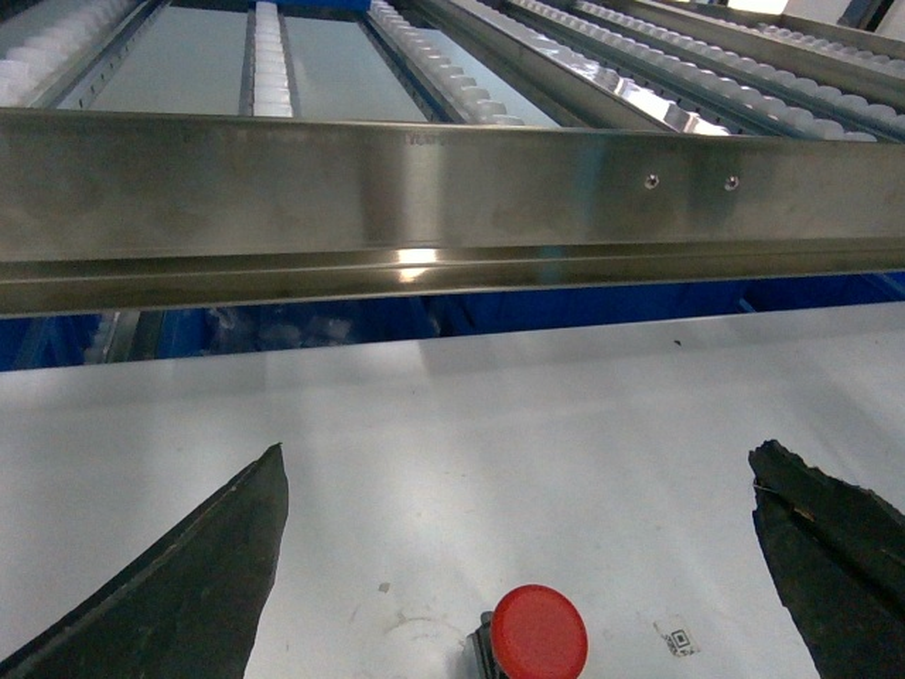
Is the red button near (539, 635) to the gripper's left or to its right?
Right.

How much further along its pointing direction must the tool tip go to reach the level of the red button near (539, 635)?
6cm.

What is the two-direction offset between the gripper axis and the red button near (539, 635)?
Right 2cm / down 13cm.

